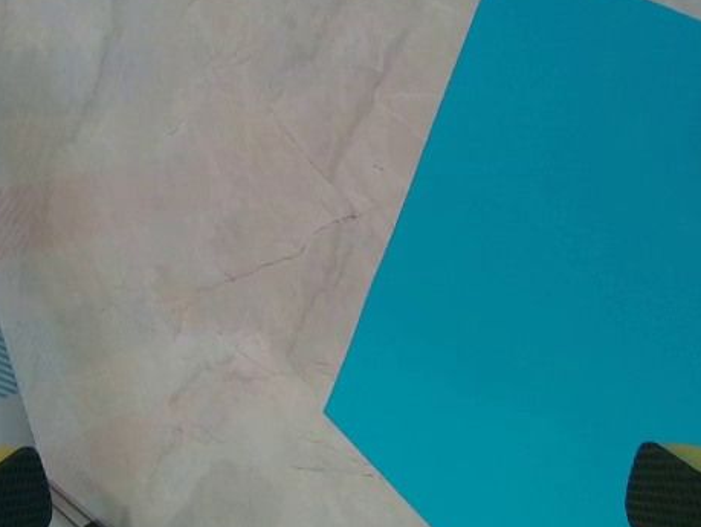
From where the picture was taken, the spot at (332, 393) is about 26.3 centimeters away.
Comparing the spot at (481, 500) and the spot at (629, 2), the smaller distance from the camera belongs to the spot at (629, 2).
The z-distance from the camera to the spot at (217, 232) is 29.4 centimeters.
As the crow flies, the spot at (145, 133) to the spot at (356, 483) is 20.8 centimeters.
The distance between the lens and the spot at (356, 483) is 26.8 centimeters.
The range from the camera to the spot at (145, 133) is 31.8 centimeters.
